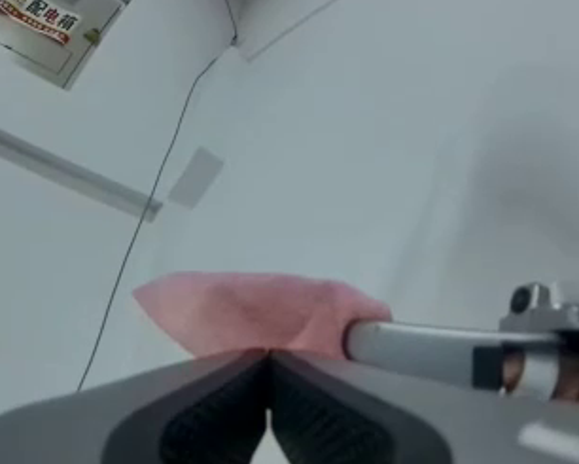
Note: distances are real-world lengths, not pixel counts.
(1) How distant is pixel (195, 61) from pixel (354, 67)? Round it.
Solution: A straight line from pixel (354, 67) to pixel (195, 61) would be 0.70 m long.
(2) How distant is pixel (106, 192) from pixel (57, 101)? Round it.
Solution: A straight line from pixel (57, 101) to pixel (106, 192) would be 0.30 m long.
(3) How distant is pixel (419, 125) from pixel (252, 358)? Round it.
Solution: A straight line from pixel (252, 358) to pixel (419, 125) would be 0.53 m long.
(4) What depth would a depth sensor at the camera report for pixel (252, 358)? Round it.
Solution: Pixel (252, 358) sits 0.10 m from the camera.
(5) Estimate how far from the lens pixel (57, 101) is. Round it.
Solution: Pixel (57, 101) sits 0.58 m from the camera.
